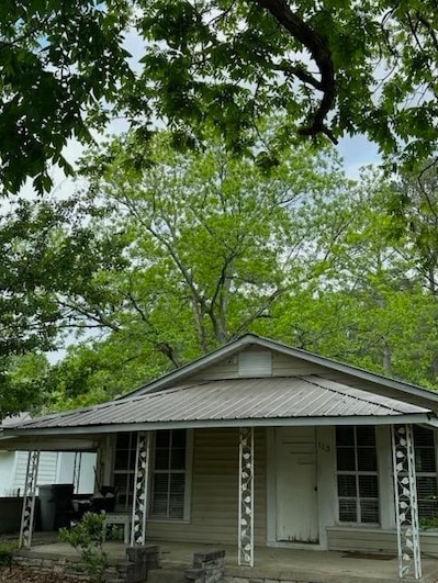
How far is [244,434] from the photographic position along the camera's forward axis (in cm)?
954

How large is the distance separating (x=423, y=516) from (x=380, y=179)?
39.7 ft

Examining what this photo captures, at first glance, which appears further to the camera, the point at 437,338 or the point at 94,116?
the point at 437,338

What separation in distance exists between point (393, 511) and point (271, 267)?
10.3m

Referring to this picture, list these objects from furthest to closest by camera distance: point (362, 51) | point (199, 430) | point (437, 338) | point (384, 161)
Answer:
point (437, 338) > point (199, 430) > point (384, 161) > point (362, 51)

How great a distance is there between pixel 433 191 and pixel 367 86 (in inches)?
144

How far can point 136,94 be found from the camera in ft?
19.7

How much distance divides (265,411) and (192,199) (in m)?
11.4

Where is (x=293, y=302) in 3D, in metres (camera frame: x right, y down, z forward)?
(2.33, 0.33, 19.63)

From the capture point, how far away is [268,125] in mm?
18418

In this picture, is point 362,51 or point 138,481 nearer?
point 362,51

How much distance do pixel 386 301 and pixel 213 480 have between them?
1110cm

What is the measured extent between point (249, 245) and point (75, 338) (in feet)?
20.1

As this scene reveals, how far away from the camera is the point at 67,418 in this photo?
36.8ft

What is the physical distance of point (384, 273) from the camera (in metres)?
21.8

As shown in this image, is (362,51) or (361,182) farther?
(361,182)

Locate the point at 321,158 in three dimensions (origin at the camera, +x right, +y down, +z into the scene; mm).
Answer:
(3283, -4275, 19947)

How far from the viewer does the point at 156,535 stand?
40.5ft

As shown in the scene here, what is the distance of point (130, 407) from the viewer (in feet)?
36.6

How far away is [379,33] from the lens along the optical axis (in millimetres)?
5528

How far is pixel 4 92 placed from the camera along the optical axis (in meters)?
3.95

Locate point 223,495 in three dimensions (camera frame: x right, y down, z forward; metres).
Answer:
(0.09, 3.77, 11.92)

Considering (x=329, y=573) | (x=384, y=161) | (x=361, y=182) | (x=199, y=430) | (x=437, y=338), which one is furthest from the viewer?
(x=437, y=338)
